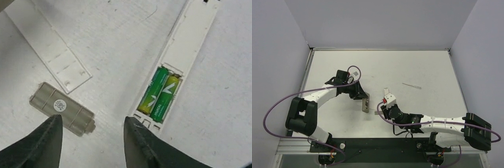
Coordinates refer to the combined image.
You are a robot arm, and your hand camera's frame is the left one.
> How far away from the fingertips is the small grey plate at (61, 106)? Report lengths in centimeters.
It measures 9.0 centimeters.
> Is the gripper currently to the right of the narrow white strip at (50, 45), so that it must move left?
Yes.
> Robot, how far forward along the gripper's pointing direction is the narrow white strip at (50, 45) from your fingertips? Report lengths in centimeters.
10.9 centimeters along the approach axis.
